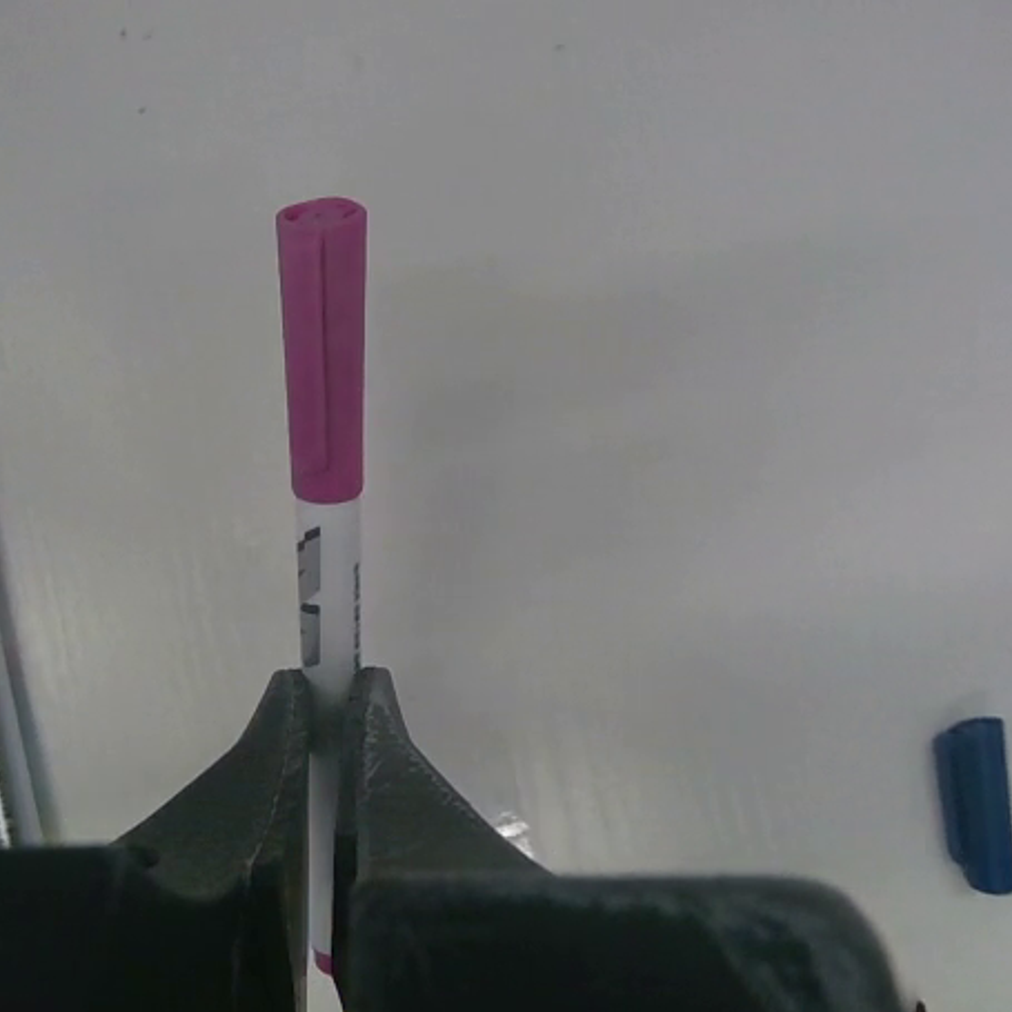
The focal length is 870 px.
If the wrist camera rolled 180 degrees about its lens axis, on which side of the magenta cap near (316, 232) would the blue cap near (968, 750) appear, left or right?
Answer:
left
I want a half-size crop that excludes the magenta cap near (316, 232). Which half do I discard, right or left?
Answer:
left
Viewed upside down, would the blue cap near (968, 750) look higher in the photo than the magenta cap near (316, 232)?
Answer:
yes
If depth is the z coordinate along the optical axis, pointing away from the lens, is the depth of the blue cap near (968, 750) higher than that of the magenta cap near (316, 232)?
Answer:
yes
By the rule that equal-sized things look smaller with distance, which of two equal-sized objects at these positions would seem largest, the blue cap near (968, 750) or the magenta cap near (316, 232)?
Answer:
the magenta cap
